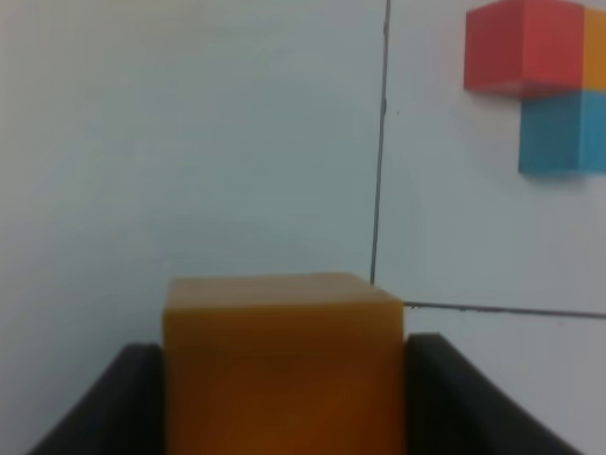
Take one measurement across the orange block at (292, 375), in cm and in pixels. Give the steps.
True size ≈ 4.2 cm
Opposite edges: (166, 378), (402, 374)
Apparent size = √((402 − 166)² + (378 − 374)²) = 236 px
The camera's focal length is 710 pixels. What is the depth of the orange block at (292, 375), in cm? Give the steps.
Depth = focal length × true size ÷ apparent size = 710 × 4.2 ÷ 236 = 12.6 cm
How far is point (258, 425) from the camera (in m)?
0.12
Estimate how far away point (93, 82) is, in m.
0.29
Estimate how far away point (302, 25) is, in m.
0.33
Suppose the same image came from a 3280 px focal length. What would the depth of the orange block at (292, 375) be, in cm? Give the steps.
Depth = focal length × true size ÷ apparent size = 3280 × 4.2 ÷ 236 = 58.4 cm
